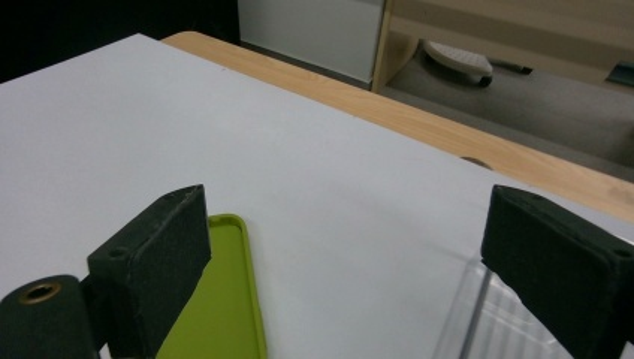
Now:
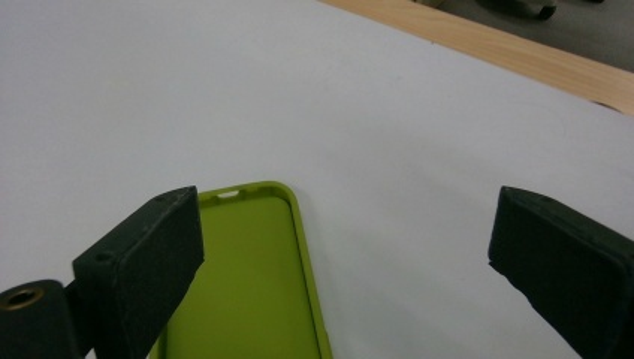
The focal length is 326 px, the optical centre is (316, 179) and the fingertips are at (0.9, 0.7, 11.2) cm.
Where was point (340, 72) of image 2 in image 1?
[285, 137]
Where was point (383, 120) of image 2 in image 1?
[313, 171]
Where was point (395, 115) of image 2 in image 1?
[322, 168]
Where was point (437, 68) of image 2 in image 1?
[356, 134]
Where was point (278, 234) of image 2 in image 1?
[232, 250]
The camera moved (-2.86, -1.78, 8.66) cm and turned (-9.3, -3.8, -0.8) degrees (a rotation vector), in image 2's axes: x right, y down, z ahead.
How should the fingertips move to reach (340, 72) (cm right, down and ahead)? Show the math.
Match in image 1: (285, 137)
Lens distortion: small
Corrected for the turn = (285, 137) rotated by (9.3, 3.8, 0.8) degrees = (307, 82)
Parallax in x = 307 - 340 = -33 px
Pixels from centre = 307 - 316 = -9 px
Depth = (focal length * move right - pixels from centre * move ahead) / parallax = (326 * (-2.86) - (-9) * 8.66) / (-33) = (-932.36 - (-77.94)) / (-33) = -854.42 / (-33) = 25.9 cm
Right of the camera = (x - centre x) * depth / focal length = (340 - 316) * 25.9 / 326 = 1.9 cm
Down from the camera = (y - centre y) * depth / focal length = (72 - 179) * 25.9 / 326 = -8.5 cm
From the fingertips = (right, down, depth) - fingertips = (1.9, -8.5, 25.9) - (0.9, 0.7, 11.2) = (1.0, -9.2, 14.7) cm
Between the fingers? no
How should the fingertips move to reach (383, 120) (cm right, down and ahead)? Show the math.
Match in image 1: (313, 171)
Lens distortion: small
Corrected for the turn = (313, 171) rotated by (9.3, 3.8, 0.8) degrees = (335, 117)
Parallax in x = 335 - 383 = -48 px
Pixels from centre = 335 - 316 = 19 px
Depth = (focal length * move right - pixels from centre * move ahead) / parallax = (326 * (-2.86) - 19 * 8.66) / (-48) = (-932.36 - 164.54) / (-48) = -1096.9 / (-48) = 22.9 cm
Right of the camera = (x - centre x) * depth / focal length = (383 - 316) * 22.9 / 326 = 4.7 cm
Down from the camera = (y - centre y) * depth / focal length = (120 - 179) * 22.9 / 326 = -4.1 cm
From the fingertips = (right, down, depth) - fingertips = (4.7, -4.1, 22.9) - (0.9, 0.7, 11.2) = (3.8, -4.8, 11.7) cm
Between the fingers? no
